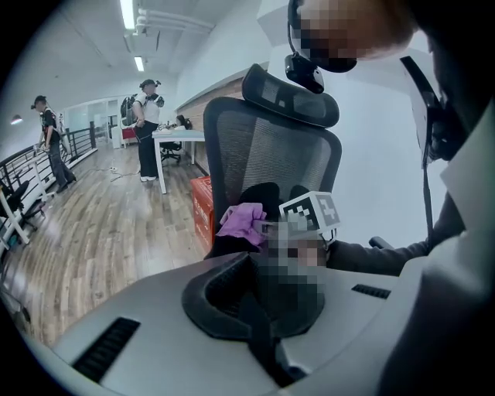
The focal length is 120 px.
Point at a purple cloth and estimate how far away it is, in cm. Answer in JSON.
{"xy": [236, 222], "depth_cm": 29.4}
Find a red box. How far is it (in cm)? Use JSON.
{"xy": [203, 216], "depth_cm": 68.0}
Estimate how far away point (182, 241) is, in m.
0.884
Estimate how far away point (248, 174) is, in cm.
33.2
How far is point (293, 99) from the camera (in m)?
0.322
